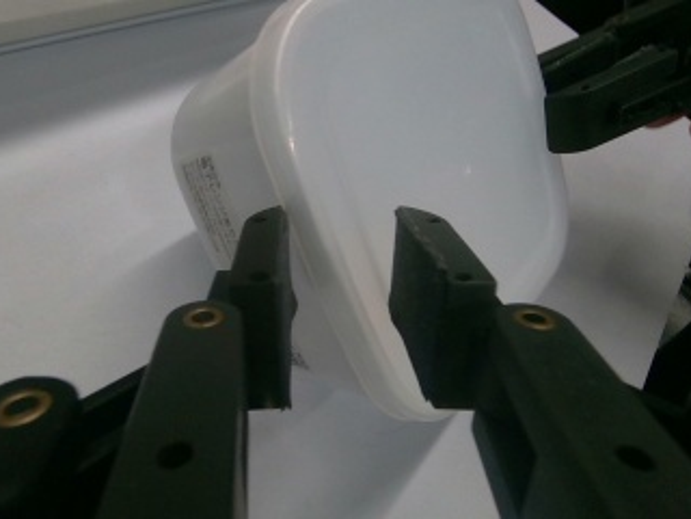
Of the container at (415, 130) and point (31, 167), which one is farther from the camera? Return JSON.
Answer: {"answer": "point (31, 167)"}
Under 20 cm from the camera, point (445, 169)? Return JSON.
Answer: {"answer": true}
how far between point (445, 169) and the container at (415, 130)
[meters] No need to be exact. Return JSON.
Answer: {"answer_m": 0.02}
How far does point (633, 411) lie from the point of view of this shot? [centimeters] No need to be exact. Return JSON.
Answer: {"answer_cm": 6}
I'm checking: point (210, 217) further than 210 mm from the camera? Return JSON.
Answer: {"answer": false}
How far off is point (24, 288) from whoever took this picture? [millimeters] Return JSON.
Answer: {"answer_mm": 146}
